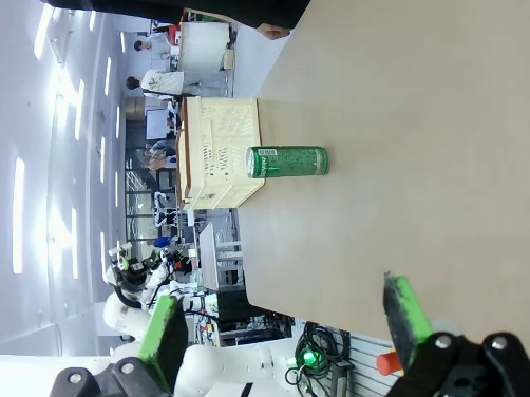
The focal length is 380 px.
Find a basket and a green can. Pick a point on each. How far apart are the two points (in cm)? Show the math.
Basket: pixel (221, 127), depth ~ 95.6 cm
Green can: pixel (268, 161), depth ~ 62.2 cm
Gap across the image ~ 18.1 cm
Depth gap = 95.6 - 62.2 = 33.4 cm
Straight-line distance = sqrt(gap across the image**2 + depth gap**2) = sqrt(18.1**2 + 33.4**2) = 38.0 cm
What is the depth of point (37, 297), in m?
3.253
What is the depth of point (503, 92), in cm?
30.7
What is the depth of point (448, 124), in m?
0.381
